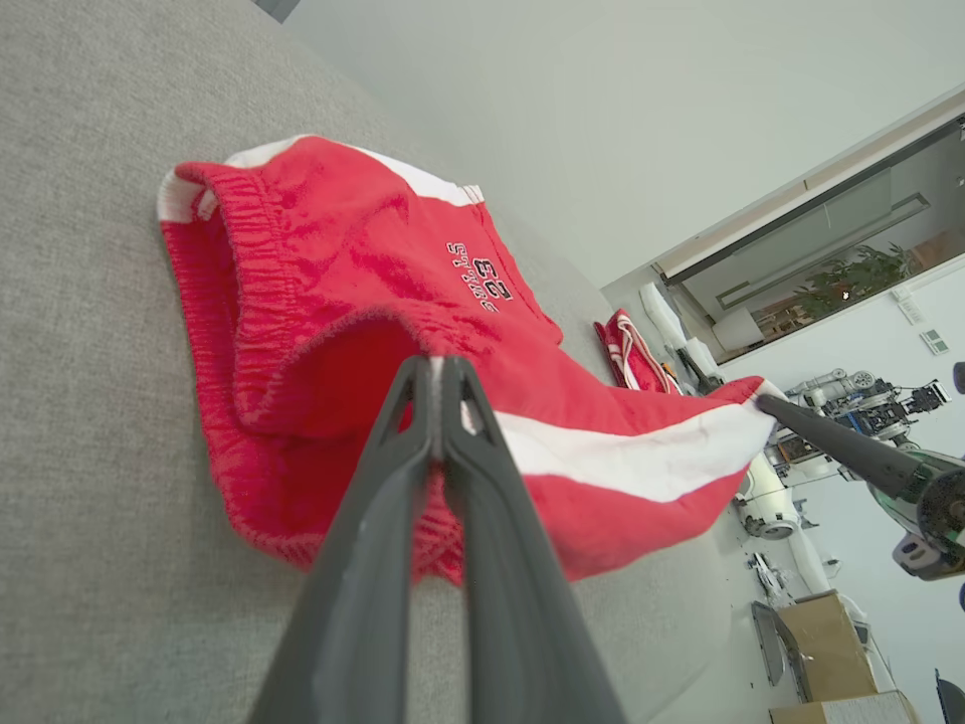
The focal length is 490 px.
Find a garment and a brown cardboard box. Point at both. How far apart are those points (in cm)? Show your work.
Garment: pixel (343, 262), depth ≈ 20.2 cm
Brown cardboard box: pixel (838, 672), depth ≈ 160.6 cm
Gap in the image plane ≈ 187.6 cm
Depth gap = 160.6 − 20.2 = 140.4 cm
Straight-line distance = √(gap in the image plane² + depth gap²) = √(187.6² + 140.4²) = 234.3 cm
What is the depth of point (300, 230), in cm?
18.3
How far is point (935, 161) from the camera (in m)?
2.986
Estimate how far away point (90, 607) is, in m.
0.119
